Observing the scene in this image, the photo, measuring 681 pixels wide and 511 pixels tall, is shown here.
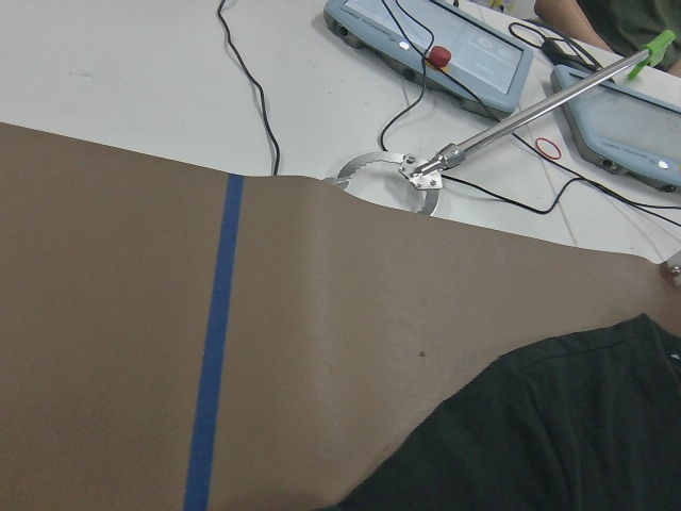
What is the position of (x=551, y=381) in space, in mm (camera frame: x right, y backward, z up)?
(129, -302, -75)

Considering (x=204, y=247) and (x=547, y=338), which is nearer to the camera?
(x=204, y=247)

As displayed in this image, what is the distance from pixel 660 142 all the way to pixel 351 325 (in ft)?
2.371

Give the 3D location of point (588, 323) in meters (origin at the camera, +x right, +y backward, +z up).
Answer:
(0.180, -0.359, -0.047)

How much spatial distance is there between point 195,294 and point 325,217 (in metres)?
0.103

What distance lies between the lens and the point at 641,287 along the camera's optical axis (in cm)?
39.9

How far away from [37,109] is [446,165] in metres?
0.406

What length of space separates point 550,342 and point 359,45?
518mm

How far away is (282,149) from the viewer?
0.523 m

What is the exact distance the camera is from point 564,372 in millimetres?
316

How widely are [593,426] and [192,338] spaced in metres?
0.242

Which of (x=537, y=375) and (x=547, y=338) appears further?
(x=547, y=338)

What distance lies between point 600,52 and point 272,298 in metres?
1.015

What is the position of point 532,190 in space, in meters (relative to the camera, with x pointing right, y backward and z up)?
(0.244, -0.630, 0.087)

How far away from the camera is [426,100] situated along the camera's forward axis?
0.672 metres

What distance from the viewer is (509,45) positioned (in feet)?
2.590

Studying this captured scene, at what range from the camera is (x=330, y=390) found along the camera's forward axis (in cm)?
26.2

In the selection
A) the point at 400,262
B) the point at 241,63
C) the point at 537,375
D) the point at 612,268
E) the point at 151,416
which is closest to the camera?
the point at 151,416

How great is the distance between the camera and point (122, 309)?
0.252 m

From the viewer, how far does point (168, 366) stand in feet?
0.795

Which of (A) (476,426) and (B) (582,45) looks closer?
(A) (476,426)

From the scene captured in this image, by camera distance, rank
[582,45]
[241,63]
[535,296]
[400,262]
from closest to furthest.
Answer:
[400,262] < [535,296] < [241,63] < [582,45]

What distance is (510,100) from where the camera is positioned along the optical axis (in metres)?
0.683
